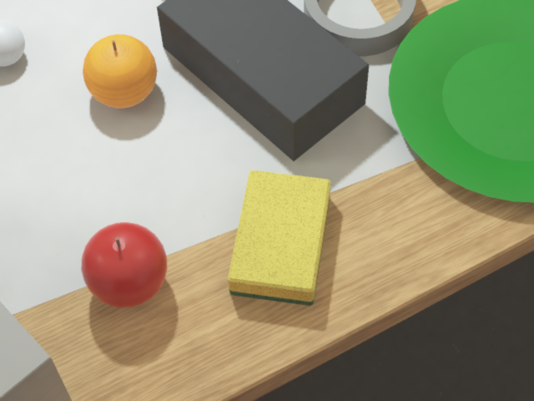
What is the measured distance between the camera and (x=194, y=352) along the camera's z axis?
2.613ft

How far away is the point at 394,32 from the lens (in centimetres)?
92.2

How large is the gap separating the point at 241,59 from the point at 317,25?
7.1cm

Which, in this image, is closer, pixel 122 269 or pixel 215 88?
pixel 122 269

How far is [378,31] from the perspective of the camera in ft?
3.01

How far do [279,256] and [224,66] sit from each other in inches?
6.52

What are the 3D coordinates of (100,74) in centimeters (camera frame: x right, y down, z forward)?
(-13.4, -10.1, 87.0)

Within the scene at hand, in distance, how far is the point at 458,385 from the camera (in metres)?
1.42

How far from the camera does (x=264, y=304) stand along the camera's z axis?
2.674 ft

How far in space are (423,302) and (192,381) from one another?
0.19 meters

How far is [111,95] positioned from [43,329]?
19.7 centimetres

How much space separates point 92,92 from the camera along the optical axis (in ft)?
2.91

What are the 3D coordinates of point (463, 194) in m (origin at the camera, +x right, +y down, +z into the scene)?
(0.156, -0.005, 0.862)

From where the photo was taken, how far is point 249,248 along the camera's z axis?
0.81m

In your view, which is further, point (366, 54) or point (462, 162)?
point (366, 54)

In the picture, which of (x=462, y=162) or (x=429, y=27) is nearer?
(x=462, y=162)

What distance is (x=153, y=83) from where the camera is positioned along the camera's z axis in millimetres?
892
